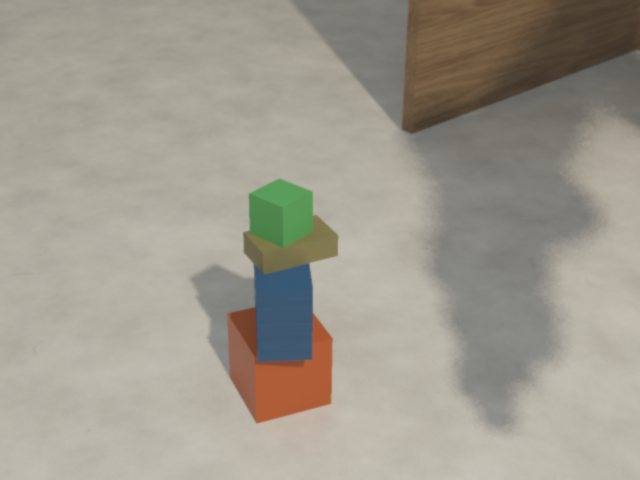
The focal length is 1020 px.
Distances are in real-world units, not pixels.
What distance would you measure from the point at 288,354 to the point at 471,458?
0.122m

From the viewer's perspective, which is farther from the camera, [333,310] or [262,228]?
[333,310]

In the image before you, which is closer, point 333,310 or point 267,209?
point 267,209

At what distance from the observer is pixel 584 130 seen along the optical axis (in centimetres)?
100.6

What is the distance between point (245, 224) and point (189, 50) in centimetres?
43.6

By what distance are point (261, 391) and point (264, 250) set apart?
9.0cm

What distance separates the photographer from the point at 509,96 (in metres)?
1.073

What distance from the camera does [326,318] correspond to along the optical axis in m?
0.713

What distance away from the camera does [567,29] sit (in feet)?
3.601

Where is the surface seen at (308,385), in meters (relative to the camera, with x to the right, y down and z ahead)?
(-0.007, 0.088, 0.616)

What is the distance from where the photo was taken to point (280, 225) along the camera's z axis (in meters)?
0.567

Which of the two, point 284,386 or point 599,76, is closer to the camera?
point 284,386

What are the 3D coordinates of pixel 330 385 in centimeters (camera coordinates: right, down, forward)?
(0.6, 8.9, 62.3)

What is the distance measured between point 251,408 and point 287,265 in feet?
0.321

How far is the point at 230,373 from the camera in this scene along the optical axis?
649 millimetres

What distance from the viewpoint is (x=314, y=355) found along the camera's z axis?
1.991 feet

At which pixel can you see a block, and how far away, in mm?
(294,251), 578 mm

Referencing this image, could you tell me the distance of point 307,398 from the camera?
62.1 centimetres
